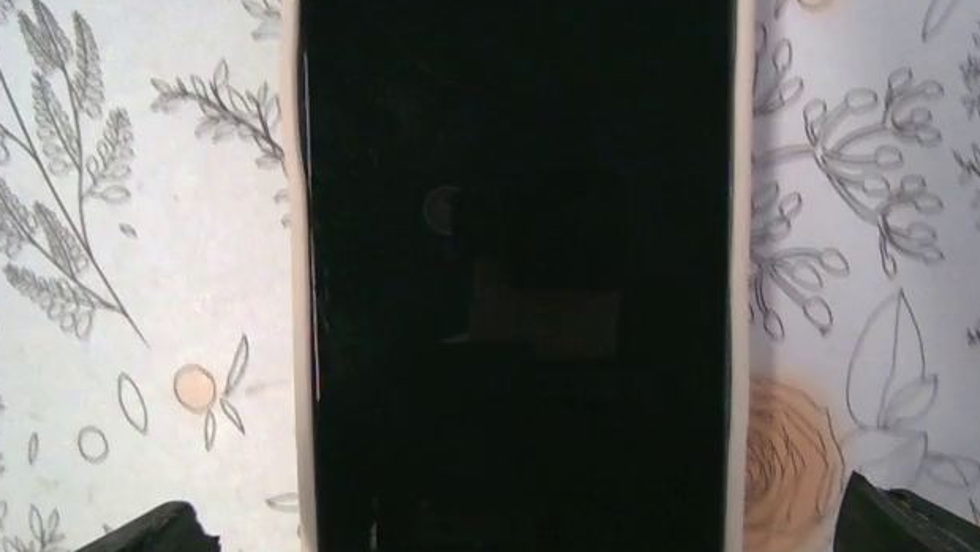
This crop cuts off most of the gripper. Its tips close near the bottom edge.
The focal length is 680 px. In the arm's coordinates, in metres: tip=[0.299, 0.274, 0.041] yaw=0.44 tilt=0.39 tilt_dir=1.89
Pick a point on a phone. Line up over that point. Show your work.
Phone: pixel (520, 30)
Going straight down, the gripper lands at: (534, 479)
Error right in the image ≈ -0.002 m
Error up in the image ≈ 0.076 m
Image right, in the arm's axes = (cos(yaw), sin(yaw)) = (cos(0.44), sin(0.44)) = (0.905, 0.426)
Image up, in the arm's axes = (-sin(yaw), cos(yaw)) = (-0.426, 0.905)
Move = error right × image right + error up × image up = -0.002 × (0.905, 0.426) + 0.076 × (-0.426, 0.905) = (-0.034, 0.068) m
Goal = tip + move = (0.299, 0.274) + (-0.034, 0.068) = (0.265, 0.342) m
Distance to move = √((-0.034)² + 0.068²) = 0.076 m
Lined up before the move (within 0.02 m)? 0.076 ≥ 0.02, so no
